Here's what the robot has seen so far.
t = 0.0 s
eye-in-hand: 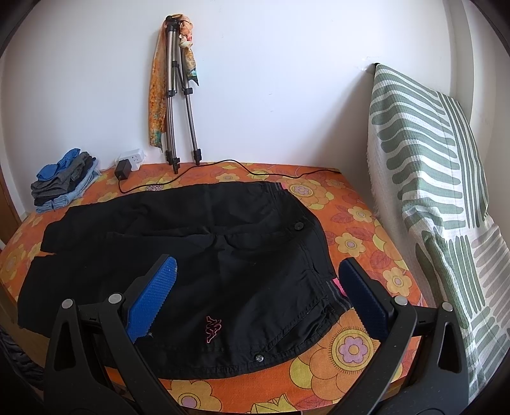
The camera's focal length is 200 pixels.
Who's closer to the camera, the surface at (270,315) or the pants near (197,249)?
The surface at (270,315).

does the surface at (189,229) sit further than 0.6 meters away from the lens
No.

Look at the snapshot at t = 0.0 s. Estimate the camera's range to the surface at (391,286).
0.258 meters.

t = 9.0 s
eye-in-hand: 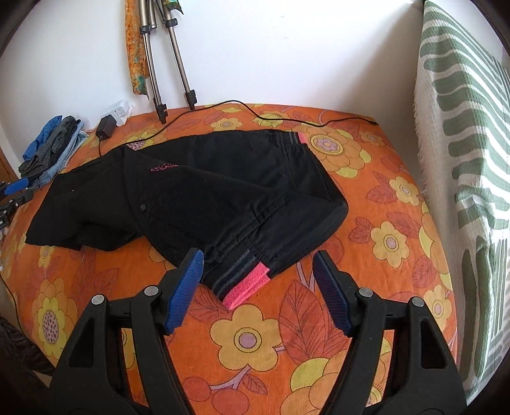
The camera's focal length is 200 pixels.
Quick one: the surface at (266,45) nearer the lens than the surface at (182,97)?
Yes.

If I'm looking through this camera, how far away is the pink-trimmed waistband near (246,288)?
0.175 meters.

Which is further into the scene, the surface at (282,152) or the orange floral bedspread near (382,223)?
The surface at (282,152).

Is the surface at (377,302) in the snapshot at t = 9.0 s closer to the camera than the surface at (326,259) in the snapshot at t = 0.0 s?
Yes.

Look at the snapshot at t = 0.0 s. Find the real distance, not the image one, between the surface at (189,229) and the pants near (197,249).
0.045 meters.

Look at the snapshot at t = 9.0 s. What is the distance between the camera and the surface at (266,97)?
0.453 meters.

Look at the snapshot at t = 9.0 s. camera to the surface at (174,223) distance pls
0.202 meters.

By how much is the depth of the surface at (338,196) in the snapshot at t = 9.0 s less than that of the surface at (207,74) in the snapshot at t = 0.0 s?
0.281 meters.

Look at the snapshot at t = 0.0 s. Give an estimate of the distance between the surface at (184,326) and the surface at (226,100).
0.586 meters.

